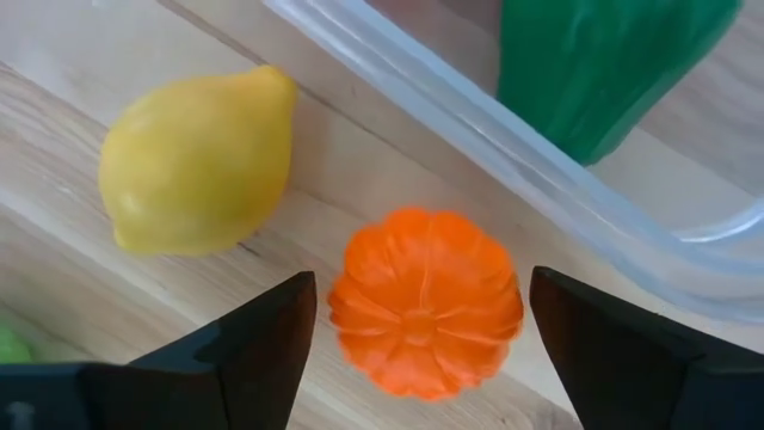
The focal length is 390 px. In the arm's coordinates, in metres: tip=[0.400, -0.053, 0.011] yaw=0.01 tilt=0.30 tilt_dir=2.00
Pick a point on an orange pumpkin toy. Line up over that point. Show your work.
Orange pumpkin toy: pixel (425, 302)
Spot straight below the gripper: (421, 286)
Offset right in the image ≈ 0.002 m
Offset up in the image ≈ 0.000 m
Image right, in the arm's axes = (cos(yaw), sin(yaw)) = (cos(0.01), sin(0.01)) = (1.000, 0.010)
Image up, in the arm's axes = (-sin(yaw), cos(yaw)) = (-0.010, 1.000)
Move = offset right × image right + offset up × image up = 0.002 × (1.000, 0.010) + 0.000 × (-0.010, 1.000) = (0.002, 0.000) m
Goal = tip + move = (0.400, -0.053) + (0.002, 0.000) = (0.402, -0.053) m
Distance to move = √(0.002² + 0.000²) = 0.002 m
Lined up to begin with (within 0.02 m)? 0.002 < 0.02, so yes
